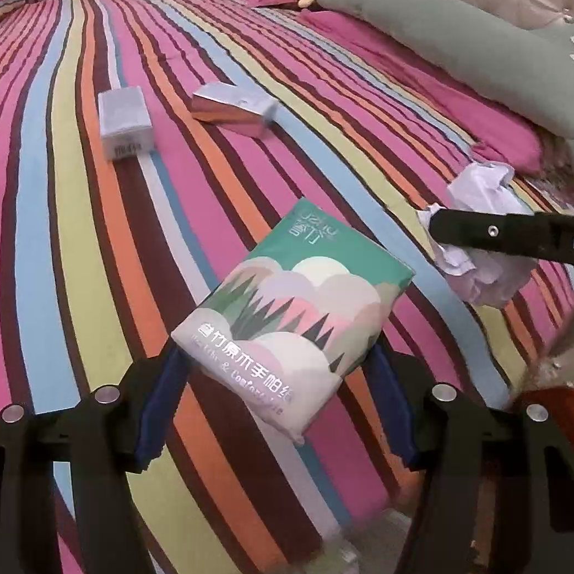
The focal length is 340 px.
Filling the blank in 'the paper ball is to the ___ of the green tissue pack', which word makes it true, right or left? right
If the robot visits the green tissue pack first and then the paper ball, which way does it travel between them, right or left? right
Suppose a sound pulse were emitted from the camera. Which would it hit sooner, the green tissue pack or the paper ball? the green tissue pack
With only the camera's flash lighting them and equally reflective surfaces, which should I tell someone will look dimmer, the paper ball or the green tissue pack? the paper ball
Which thirds line could the green pillow at pixel 468,39 reach without crossing the centre of the frame: left or right? right
